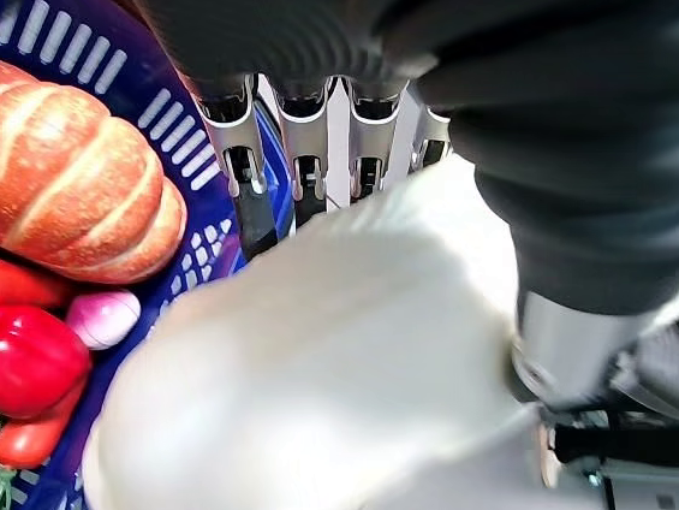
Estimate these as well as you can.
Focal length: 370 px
the point at <24, 422> camera range (millimeters): 298
z offset the point at <48, 194> from the point at <563, 366> (millimeters): 192
the point at <623, 206> z-depth (millimeters): 52
d(the point at <48, 194>, the point at <623, 206>) (millimeters): 341
range to the point at <498, 175> (millimeters): 62
Euclidean the point at <563, 366>–the point at <581, 325> (millimeters): 16
camera-to-point at <290, 448> distance (millimeters): 103
estimated depth of the point at <581, 325> (millimeters): 76
